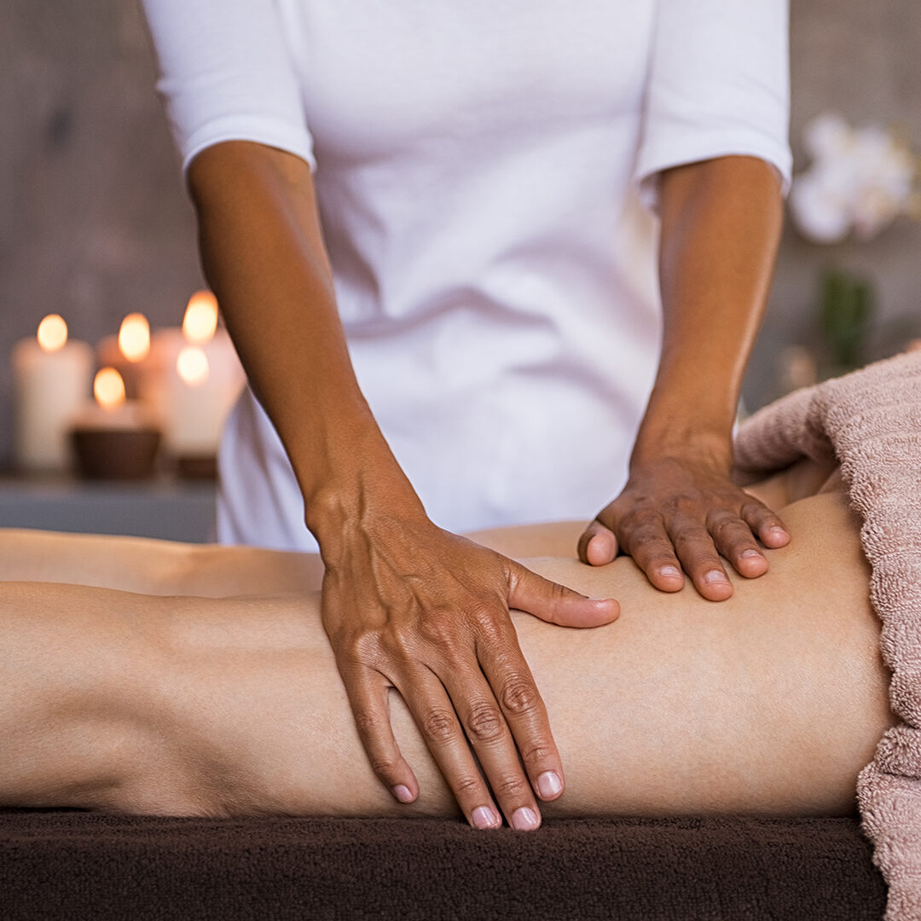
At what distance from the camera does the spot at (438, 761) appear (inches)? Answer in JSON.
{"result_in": 26.4}

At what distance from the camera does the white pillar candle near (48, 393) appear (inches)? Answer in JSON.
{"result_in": 54.4}

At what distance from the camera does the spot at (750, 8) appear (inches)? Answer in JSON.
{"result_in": 34.5}

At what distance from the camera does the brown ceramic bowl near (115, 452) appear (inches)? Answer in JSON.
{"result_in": 51.2}

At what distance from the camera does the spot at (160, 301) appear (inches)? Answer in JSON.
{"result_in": 59.3}

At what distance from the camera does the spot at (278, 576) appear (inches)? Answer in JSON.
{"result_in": 31.8}

